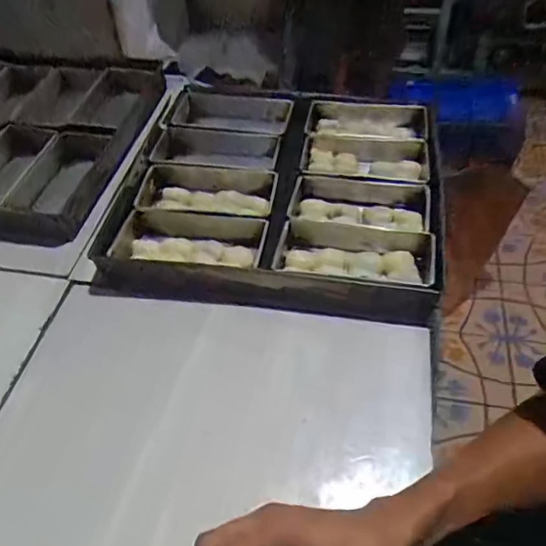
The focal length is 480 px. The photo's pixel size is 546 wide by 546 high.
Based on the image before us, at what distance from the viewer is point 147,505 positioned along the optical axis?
2.228ft

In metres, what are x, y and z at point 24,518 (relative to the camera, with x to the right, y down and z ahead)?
(-0.337, 0.332, 0.654)

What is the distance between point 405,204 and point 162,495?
552mm

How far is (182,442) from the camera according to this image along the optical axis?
2.223 ft

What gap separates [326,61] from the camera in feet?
2.402

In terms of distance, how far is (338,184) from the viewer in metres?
0.750

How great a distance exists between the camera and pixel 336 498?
1.696ft

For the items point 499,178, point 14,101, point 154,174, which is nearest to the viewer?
point 499,178

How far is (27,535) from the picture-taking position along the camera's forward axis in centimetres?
65.0

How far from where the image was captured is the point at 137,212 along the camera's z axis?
0.709 metres

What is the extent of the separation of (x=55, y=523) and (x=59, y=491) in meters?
0.041

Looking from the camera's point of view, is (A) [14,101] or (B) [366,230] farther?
(A) [14,101]

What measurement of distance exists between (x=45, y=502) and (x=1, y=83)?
717 millimetres

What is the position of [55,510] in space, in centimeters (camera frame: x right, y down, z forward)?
(-30.0, 32.7, 66.5)

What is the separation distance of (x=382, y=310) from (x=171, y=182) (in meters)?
0.380

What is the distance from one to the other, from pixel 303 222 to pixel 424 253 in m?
0.171

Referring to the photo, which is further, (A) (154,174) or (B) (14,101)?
(B) (14,101)

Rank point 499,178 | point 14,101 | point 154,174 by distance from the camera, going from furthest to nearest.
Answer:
point 14,101
point 154,174
point 499,178

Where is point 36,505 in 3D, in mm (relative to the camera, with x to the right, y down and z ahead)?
(-324, 319, 662)

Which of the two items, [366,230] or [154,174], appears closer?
[366,230]

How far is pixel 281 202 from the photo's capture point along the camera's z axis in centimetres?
86.1

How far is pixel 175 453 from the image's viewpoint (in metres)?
0.679

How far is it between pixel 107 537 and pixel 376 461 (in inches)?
16.15
